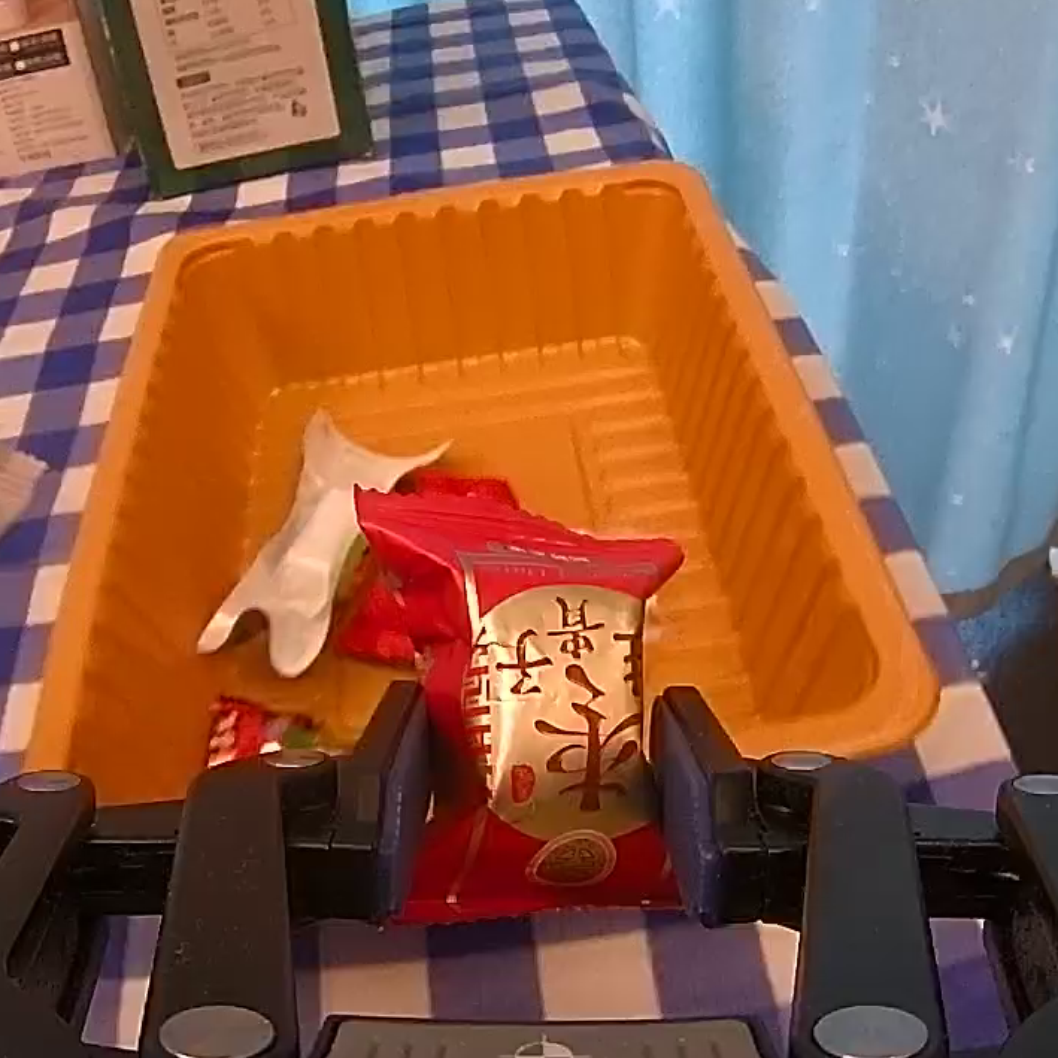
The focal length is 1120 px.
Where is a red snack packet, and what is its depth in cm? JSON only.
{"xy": [524, 614], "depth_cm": 13.0}
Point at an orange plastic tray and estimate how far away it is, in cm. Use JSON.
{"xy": [582, 332], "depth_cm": 44.8}
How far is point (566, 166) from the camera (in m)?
0.564
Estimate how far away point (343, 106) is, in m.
0.573
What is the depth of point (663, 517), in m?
0.377
